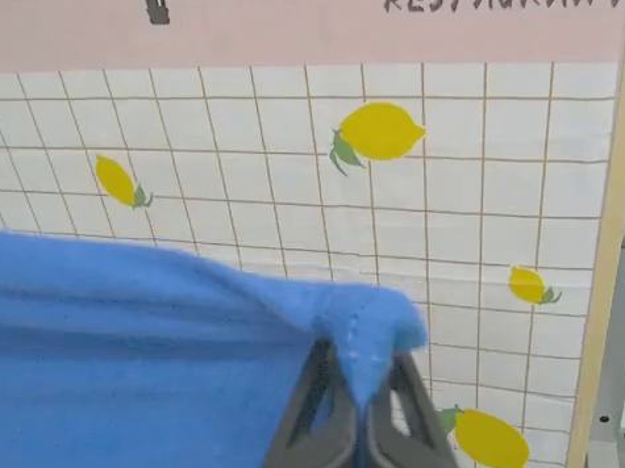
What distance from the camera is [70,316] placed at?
132 mm

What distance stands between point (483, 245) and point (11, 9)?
0.486 m

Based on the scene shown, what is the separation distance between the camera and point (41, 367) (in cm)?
13.7

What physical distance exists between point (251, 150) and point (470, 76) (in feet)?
0.690

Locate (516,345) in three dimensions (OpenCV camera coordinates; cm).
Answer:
(20.1, 10.9, 62.6)

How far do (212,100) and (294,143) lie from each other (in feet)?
0.276

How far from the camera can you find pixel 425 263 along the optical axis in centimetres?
61.7

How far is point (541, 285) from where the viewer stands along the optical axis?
0.588 m

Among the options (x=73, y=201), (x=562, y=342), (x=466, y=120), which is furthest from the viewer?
(x=73, y=201)

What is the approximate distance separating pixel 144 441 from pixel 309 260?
52.6 cm

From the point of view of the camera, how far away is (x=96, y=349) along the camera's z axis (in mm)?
133

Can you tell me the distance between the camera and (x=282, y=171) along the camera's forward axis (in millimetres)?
617

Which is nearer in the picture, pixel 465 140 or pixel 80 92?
pixel 465 140

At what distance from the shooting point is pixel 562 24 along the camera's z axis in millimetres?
482

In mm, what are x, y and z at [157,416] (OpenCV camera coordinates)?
(-31, 37, 130)

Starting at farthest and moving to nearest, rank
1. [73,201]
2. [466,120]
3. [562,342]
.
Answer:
[73,201], [562,342], [466,120]

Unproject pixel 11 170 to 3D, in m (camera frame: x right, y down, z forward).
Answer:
(-0.327, -0.068, 0.727)

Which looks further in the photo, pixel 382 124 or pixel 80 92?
pixel 80 92

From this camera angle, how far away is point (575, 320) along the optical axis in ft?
1.944

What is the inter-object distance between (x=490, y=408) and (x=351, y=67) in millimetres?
380

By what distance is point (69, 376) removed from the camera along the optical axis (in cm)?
13.6

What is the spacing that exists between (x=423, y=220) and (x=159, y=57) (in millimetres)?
278
